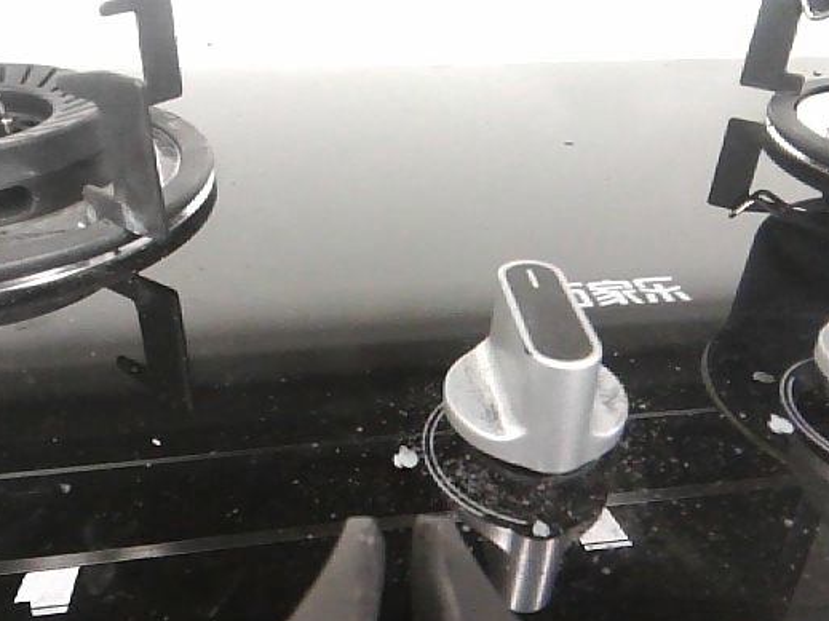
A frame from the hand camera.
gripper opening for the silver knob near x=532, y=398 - 1.5 inches
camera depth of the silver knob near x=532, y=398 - 6.4 inches
